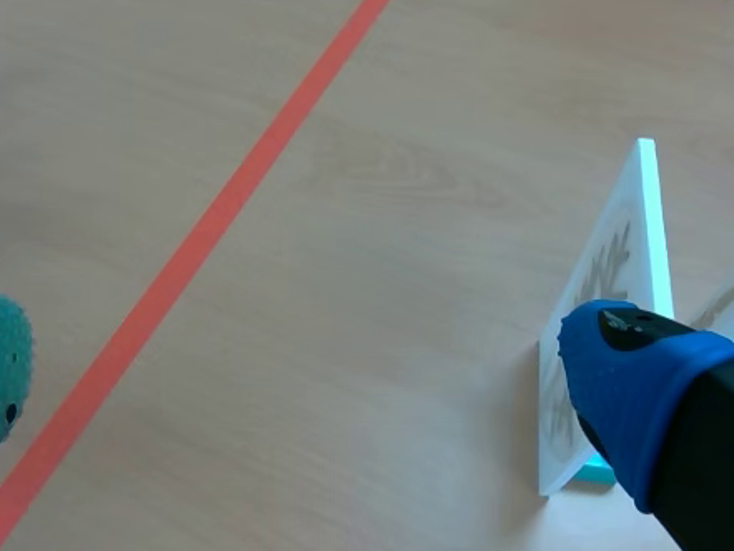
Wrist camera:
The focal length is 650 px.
| the surface at x=600, y=25 vs the surface at x=247, y=357 depth delta | 16.4 centimetres. |
| the surface at x=601, y=122 vs the surface at x=510, y=445 depth delta | 13.3 centimetres. |
| the surface at x=455, y=217 vs the surface at x=440, y=535 depth delta | 11.1 centimetres. |
| distance camera to the surface at x=152, y=74 | 50.4 centimetres. |
